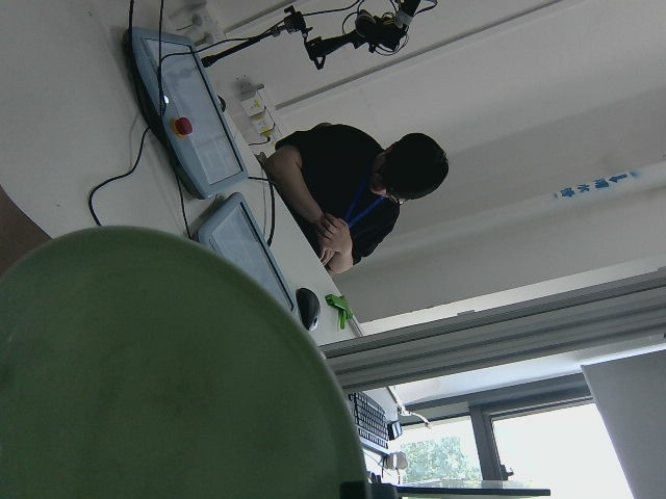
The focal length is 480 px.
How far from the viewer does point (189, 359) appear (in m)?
0.213

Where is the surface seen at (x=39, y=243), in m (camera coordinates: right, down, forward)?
(-0.252, -0.007, 0.413)

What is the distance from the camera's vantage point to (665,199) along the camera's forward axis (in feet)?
7.643

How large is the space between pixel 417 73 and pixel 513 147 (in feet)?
2.263

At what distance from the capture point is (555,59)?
2320 millimetres

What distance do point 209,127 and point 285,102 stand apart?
62.76 inches

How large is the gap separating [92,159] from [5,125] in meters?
0.122

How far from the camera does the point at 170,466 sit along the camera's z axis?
203 millimetres

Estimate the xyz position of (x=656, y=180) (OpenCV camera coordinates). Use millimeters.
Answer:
(1521, -335, 2267)

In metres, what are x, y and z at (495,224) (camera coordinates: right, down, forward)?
(0.844, -0.143, 2.507)

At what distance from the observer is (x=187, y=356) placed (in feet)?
0.699

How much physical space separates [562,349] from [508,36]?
7.126 ft

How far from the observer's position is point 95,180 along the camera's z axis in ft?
2.135

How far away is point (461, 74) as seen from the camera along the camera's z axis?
2.366m

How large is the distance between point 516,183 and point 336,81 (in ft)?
3.857

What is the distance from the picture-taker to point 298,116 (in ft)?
8.248

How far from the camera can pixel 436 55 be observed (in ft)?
7.525

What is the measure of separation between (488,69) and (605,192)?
0.820 m

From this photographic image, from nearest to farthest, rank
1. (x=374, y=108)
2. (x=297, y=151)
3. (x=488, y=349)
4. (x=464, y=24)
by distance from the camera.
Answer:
(x=488, y=349), (x=297, y=151), (x=464, y=24), (x=374, y=108)

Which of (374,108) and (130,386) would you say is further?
(374,108)

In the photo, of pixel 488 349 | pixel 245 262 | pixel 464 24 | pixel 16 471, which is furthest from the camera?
pixel 464 24

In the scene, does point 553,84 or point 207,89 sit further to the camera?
point 553,84

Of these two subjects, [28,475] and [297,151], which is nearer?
[28,475]
